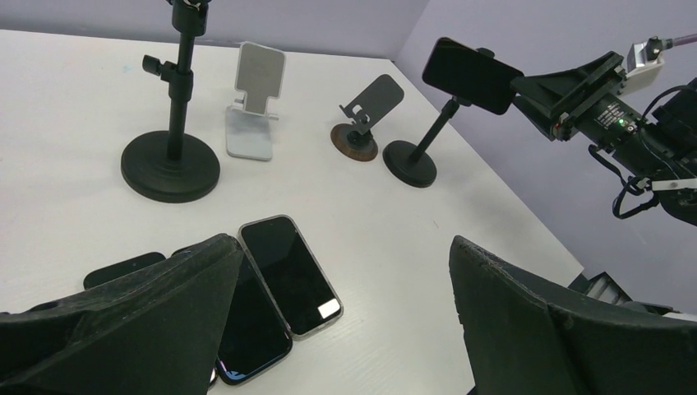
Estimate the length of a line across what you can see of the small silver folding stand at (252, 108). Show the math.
Real span ≈ 15.7 cm
Edge pixels: (245, 158), (262, 46)
Span in pixels = sqrt((262 - 245)^2 + (158 - 46)^2) = 113 px
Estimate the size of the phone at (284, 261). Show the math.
Real span ≈ 15.0 cm
Edge pixels: (261, 220), (321, 328)
Span in pixels = sqrt((321 - 261)^2 + (328 - 220)^2) = 124 px
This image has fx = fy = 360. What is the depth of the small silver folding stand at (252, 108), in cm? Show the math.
Depth = focal length * real span / span in pixels = 360 * 15.7 / 113 = 50.0 cm
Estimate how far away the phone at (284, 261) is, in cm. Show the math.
Depth = focal length * real span / span in pixels = 360 * 15.0 / 124 = 43.5 cm
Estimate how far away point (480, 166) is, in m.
0.81
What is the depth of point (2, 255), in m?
0.32
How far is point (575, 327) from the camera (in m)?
0.06
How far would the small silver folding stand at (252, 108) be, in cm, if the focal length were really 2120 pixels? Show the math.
Depth = focal length * real span / span in pixels = 2120 * 15.7 / 113 = 294.5 cm
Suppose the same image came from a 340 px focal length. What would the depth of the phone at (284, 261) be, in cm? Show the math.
Depth = focal length * real span / span in pixels = 340 * 15.0 / 124 = 41.1 cm
